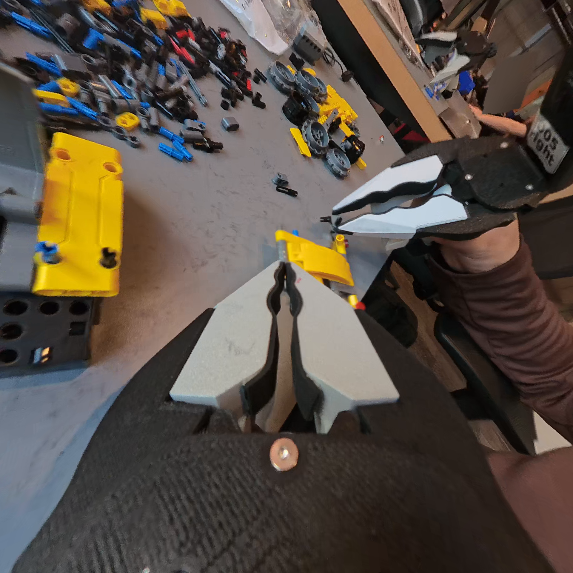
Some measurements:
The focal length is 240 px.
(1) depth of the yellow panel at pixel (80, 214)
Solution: The depth is 9.6 centimeters.
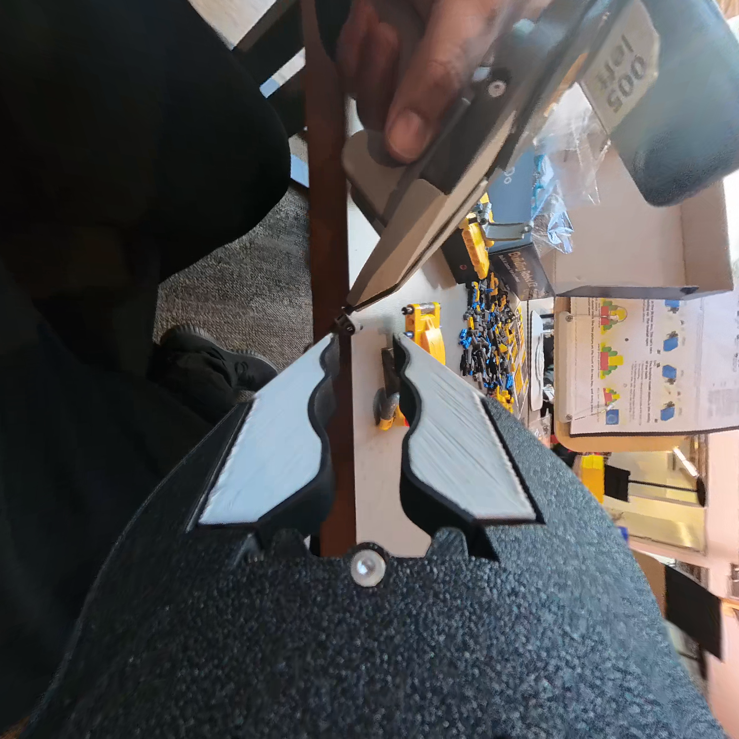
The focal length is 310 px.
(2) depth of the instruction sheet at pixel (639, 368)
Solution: The depth is 58.9 centimeters.
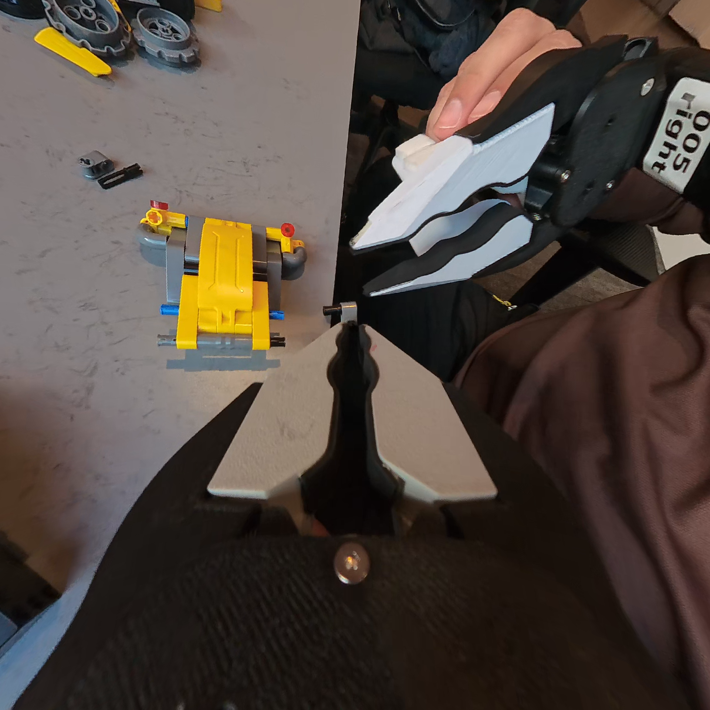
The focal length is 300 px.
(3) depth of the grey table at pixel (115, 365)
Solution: The depth is 14.1 centimeters.
